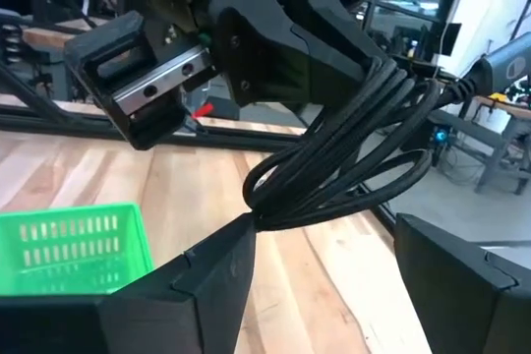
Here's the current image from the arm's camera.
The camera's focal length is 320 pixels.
<question>Should the end effector go left or right so it's aligned with the green bin at pixel (70, 251)?</question>
<answer>Left</answer>
<question>How far must I push the gripper forward so the fingertips line up with the green bin at pixel (70, 251)?</question>
<answer>Around 0.164 m</answer>
<question>Up-down offset from the TCP line to the green bin at pixel (70, 251), per the wrist camera?</question>
<answer>0.121 m down</answer>
